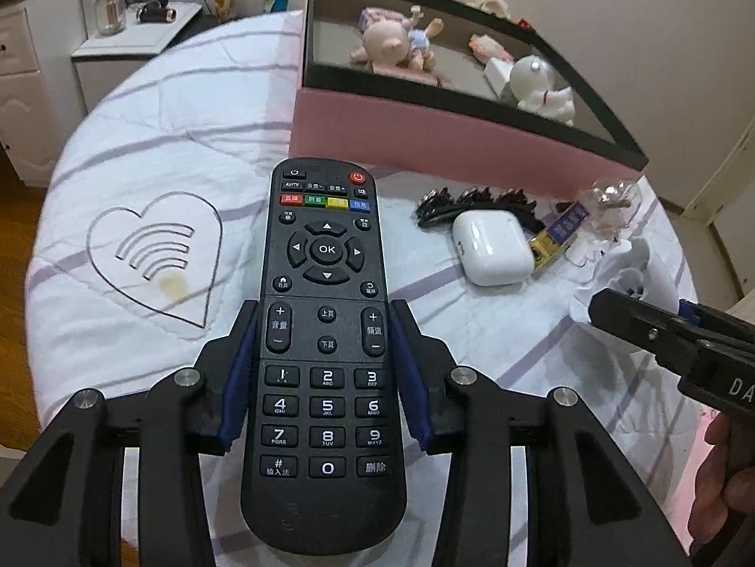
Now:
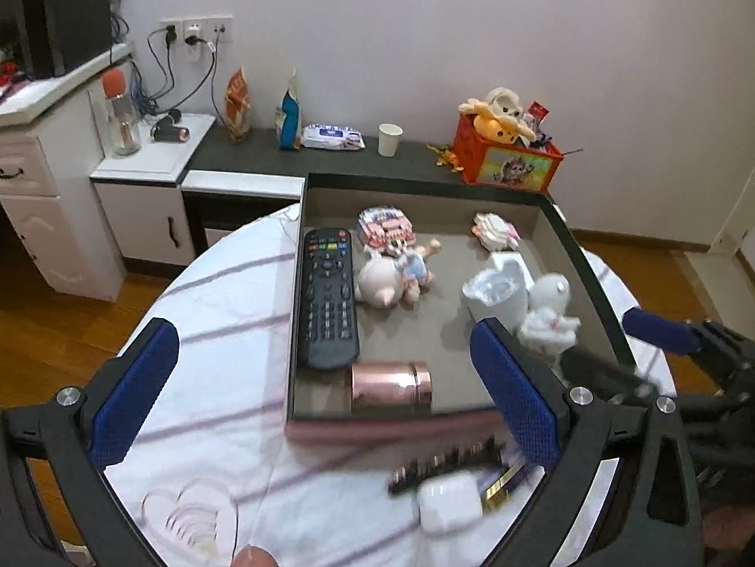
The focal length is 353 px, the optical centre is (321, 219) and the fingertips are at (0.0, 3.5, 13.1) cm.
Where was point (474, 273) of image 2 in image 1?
[472, 74]
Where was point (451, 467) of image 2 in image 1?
[487, 205]
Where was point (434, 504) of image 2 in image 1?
[478, 235]
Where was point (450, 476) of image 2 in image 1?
[488, 212]
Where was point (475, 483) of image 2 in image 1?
[518, 226]
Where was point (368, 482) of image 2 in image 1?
[394, 207]
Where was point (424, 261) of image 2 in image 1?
[427, 37]
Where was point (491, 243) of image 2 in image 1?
[487, 53]
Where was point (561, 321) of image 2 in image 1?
[551, 95]
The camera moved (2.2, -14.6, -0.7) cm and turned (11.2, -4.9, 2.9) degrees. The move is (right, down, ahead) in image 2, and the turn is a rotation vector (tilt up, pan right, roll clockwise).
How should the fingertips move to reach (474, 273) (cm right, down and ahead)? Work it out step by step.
In image 1: (472, 74)
Lens distortion: too large to triangulate
Estimated depth ≈ 32.8 cm
Right of the camera ≈ 15.4 cm
Down from the camera ≈ 5.4 cm
Offset = (right, down, depth) − fingertips = (15.4, 5.4, 32.8) − (0.0, 3.5, 13.1) = (15.4, 1.9, 19.7) cm
Would closing now pinch that exact spot? no
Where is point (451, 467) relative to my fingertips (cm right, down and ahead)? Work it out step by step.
In image 1: (487, 205)
Lens distortion: too large to triangulate
Estimated depth ≈ 18.3 cm
Right of the camera ≈ 8.8 cm
Down from the camera ≈ 16.8 cm
Offset = (right, down, depth) − fingertips = (8.8, 16.8, 18.3) − (0.0, 3.5, 13.1) = (8.8, 13.3, 5.2) cm
Would closing now pinch that exact spot? no
